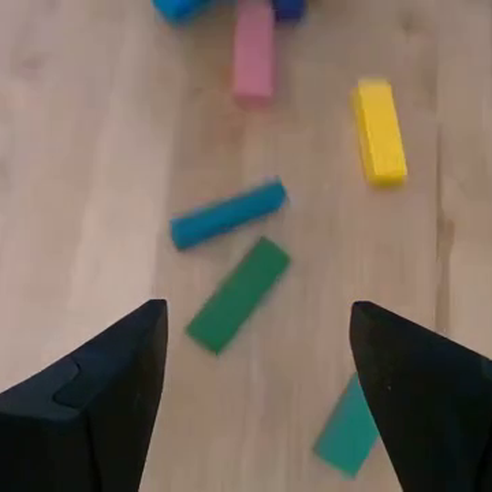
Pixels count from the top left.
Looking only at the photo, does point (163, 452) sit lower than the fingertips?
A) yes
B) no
A
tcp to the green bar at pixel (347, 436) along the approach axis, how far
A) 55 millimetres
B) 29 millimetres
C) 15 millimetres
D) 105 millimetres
D
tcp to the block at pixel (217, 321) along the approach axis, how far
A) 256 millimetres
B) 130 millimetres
B
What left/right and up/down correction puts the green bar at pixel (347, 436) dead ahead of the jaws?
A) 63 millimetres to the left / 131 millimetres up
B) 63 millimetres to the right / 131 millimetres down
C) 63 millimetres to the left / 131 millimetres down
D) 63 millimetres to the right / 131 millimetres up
B
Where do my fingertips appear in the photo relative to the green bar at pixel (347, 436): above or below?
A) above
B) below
A
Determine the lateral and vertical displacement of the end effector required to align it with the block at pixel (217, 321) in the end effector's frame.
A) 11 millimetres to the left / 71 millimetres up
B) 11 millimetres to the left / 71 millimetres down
B
